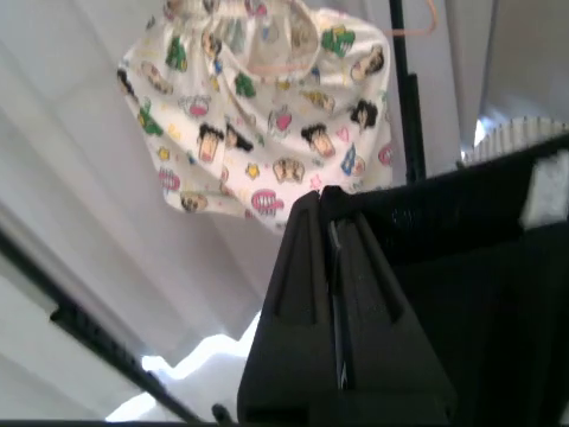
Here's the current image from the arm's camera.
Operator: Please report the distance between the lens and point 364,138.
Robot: About 535 mm.
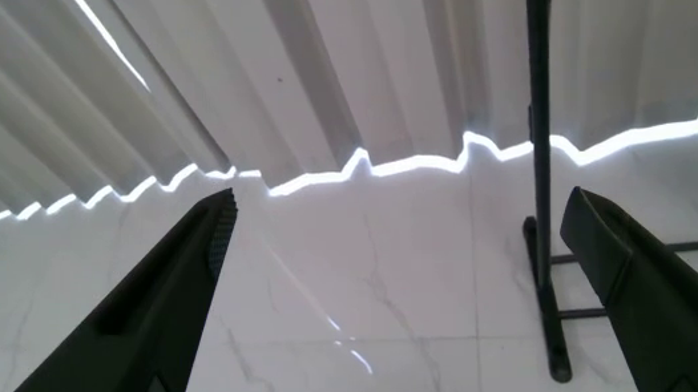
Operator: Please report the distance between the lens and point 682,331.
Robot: About 131 mm.
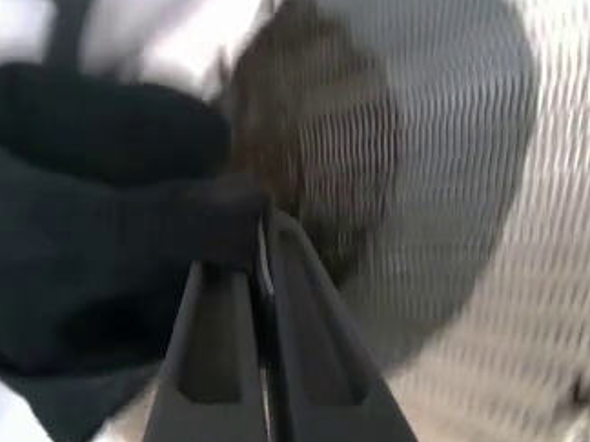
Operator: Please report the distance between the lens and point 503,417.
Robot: About 367 mm.
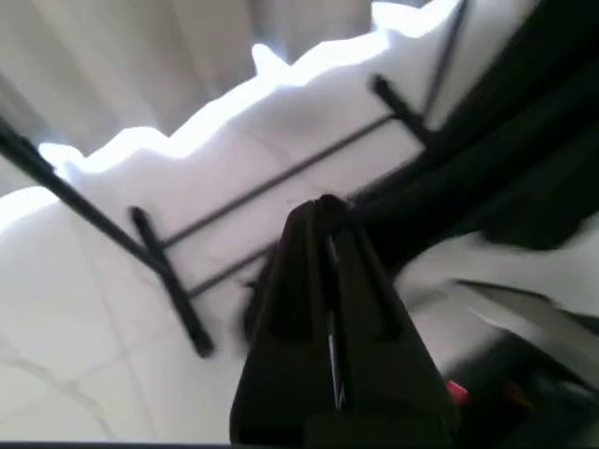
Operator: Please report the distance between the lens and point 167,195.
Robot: About 952 mm.
